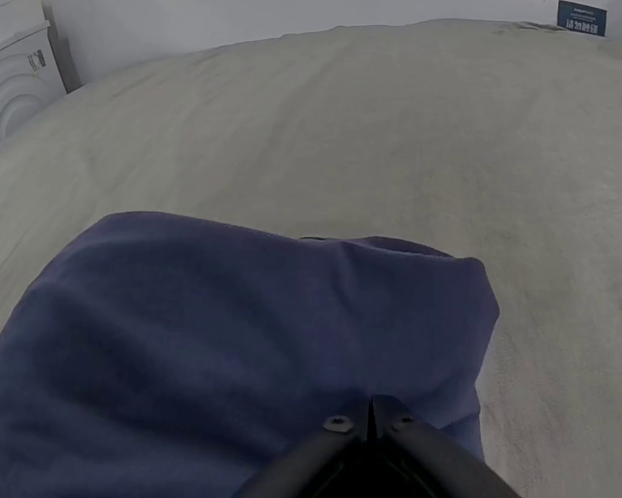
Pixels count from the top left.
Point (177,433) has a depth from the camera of 125 mm.
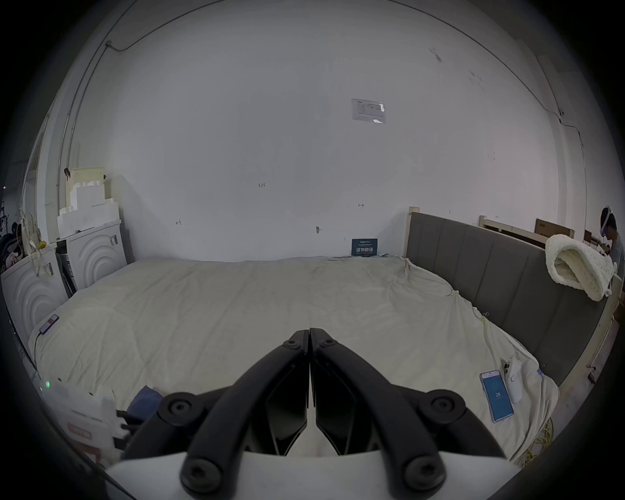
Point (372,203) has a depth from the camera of 1110 mm.
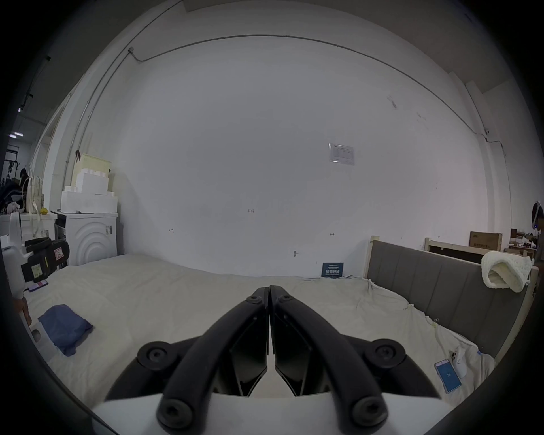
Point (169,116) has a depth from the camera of 1111 mm.
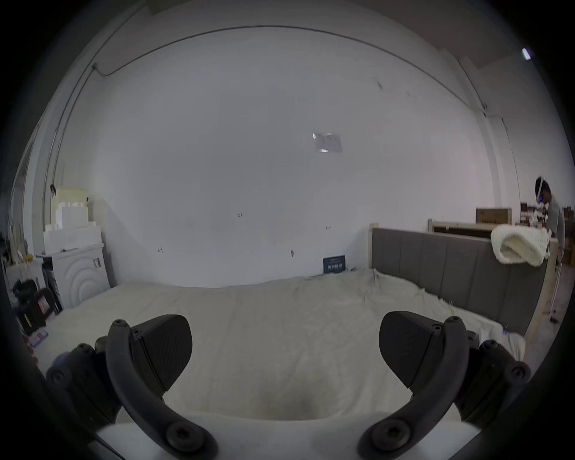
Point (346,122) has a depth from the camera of 1156 mm.
